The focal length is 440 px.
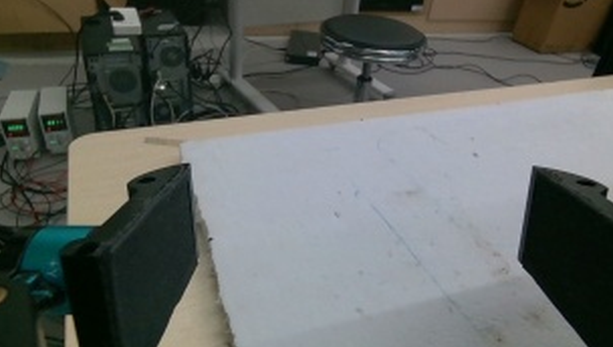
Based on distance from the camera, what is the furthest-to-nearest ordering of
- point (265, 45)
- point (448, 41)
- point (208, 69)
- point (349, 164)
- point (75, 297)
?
point (448, 41)
point (265, 45)
point (208, 69)
point (349, 164)
point (75, 297)

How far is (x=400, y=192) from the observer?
375 mm

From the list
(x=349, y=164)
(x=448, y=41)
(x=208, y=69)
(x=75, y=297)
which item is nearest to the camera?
(x=75, y=297)

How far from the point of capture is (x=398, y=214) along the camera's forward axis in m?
0.349

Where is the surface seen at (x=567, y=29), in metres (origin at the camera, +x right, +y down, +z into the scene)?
(1.723, -0.952, 2.820)

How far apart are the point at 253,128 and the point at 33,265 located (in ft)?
1.303

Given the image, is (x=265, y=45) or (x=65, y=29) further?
(x=265, y=45)

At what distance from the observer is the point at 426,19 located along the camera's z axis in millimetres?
2880

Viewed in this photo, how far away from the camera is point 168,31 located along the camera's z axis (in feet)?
5.163

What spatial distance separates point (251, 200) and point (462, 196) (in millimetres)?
182

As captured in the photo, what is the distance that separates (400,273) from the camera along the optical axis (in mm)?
298

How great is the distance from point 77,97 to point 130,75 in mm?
483

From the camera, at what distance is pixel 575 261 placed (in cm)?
8.7

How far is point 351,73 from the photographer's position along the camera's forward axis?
2.211m

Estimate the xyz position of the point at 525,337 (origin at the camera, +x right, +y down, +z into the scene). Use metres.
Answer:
(0.133, 0.100, 0.262)

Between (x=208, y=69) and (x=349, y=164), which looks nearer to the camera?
(x=349, y=164)

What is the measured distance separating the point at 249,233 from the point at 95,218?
0.127m

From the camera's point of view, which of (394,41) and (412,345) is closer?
(412,345)

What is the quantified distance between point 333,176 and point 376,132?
100mm

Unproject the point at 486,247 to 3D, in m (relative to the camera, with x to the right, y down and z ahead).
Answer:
(0.136, 0.055, 0.327)

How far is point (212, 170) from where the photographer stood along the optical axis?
0.379 meters

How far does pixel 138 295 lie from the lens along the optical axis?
74 millimetres

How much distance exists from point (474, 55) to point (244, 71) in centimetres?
147.6
